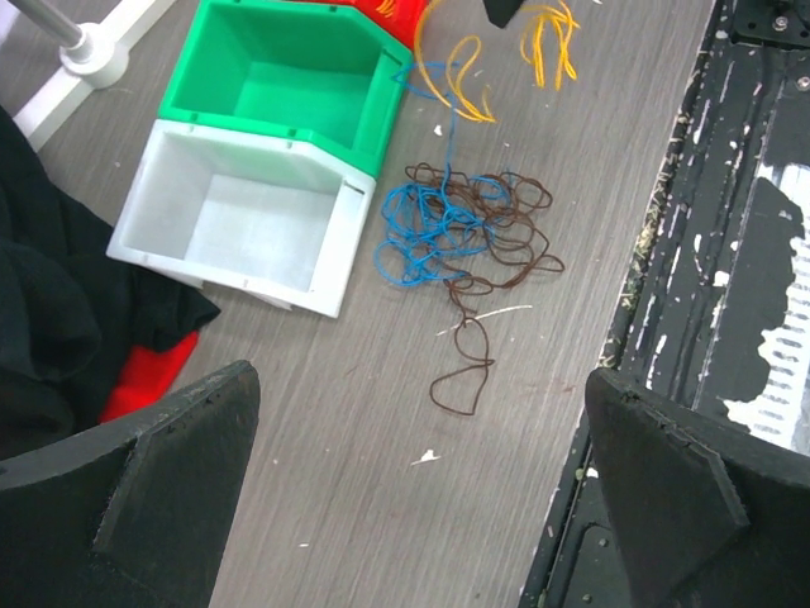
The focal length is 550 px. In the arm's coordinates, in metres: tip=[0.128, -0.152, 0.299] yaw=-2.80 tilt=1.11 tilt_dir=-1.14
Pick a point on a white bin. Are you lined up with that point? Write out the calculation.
White bin: pixel (248, 205)
Where the gripper would land if it went straight down: (489, 415)
Gap right in the picture: about -0.215 m
Gap up in the picture: about 0.190 m
Picture right, in the arm's axes = (cos(yaw), sin(yaw)) = (cos(-2.80), sin(-2.80)) = (-0.942, -0.335)
Picture up, in the arm's axes = (-sin(yaw), cos(yaw)) = (0.335, -0.942)
Move = gap right * picture right + gap up * picture up = -0.215 * (-0.942, -0.335) + 0.190 * (0.335, -0.942) = (0.266, -0.107) m
Target = tip + move = (0.128, -0.152) + (0.266, -0.107) = (0.394, -0.259) m
Length of the move = sqrt(0.266^2 + (-0.107)^2) = 0.287 m
Lined up (within 0.02 m)? 0.287 >= 0.02, so no
